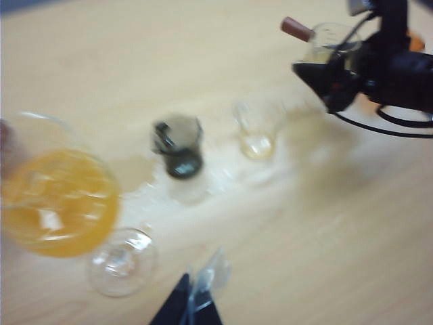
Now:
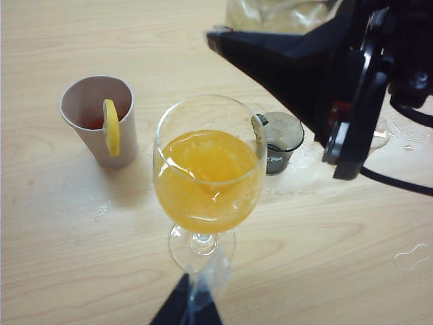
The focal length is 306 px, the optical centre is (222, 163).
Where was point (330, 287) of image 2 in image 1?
[255, 279]
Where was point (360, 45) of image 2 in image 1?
moved
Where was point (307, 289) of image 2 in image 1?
[232, 286]
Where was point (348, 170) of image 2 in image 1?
moved
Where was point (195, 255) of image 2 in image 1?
[113, 278]
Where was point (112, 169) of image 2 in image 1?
hidden
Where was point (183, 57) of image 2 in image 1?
[93, 84]
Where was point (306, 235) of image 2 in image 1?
[228, 232]
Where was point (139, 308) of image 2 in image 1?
out of view
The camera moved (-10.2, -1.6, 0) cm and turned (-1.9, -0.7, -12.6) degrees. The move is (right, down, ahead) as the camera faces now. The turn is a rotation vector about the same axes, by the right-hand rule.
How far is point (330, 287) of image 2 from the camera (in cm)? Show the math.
Match in image 1: (255, 279)
Lens distortion: small
With the camera's turn undone = (255, 279) rotated by (1.9, 0.7, 12.6) degrees = (234, 272)
Parallax in x = 234 − 330 = -96 px
Pixels from centre = 234 − 222 = 12 px
Depth = (focal length × move right − pixels from centre × move ahead) / parallax = (306 × (-10.2) − 12 × 0) / (-96) = (-3121.2 − 0) / (-96) = -3121.2 / (-96) = 32.5 cm
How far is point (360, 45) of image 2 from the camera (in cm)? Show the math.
Match in image 1: it moved, so can't triangulate
Estimated depth ≈ 13.7 cm
